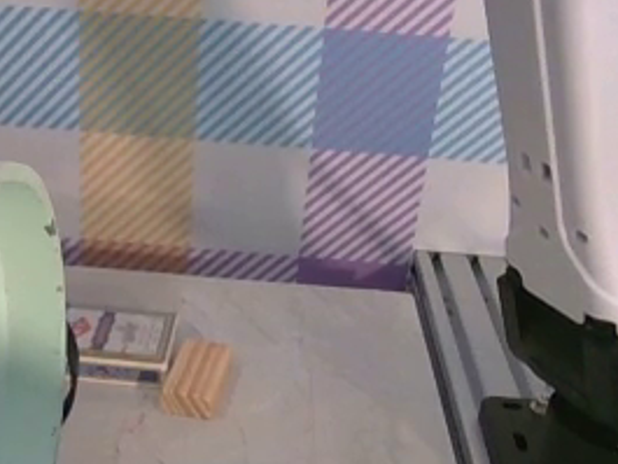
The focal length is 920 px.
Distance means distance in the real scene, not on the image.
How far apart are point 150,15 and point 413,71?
19.2 cm

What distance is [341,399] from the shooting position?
535 millimetres

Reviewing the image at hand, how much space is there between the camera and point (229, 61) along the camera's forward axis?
0.683m

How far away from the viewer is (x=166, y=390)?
50.4 centimetres

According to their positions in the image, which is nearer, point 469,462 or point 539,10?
point 539,10

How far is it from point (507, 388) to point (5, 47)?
0.427 meters

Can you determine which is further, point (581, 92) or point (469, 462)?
point (469, 462)

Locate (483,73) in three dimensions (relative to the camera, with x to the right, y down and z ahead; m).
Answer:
(0.123, -0.111, 0.693)

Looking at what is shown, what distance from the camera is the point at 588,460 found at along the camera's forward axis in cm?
40.9

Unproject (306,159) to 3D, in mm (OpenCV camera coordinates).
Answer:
(-3, -53, 713)

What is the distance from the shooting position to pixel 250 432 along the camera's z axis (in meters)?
0.494

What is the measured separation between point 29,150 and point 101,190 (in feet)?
0.205

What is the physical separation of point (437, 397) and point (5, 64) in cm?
39.6

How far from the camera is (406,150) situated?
28.03 inches

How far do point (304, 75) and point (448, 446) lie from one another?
306 mm

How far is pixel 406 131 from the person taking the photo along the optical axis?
2.317ft

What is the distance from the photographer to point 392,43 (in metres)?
0.682

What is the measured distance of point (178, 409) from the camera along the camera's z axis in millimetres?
502

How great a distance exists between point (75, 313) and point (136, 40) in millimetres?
223

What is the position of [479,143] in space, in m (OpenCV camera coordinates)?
(0.124, -0.063, 0.712)
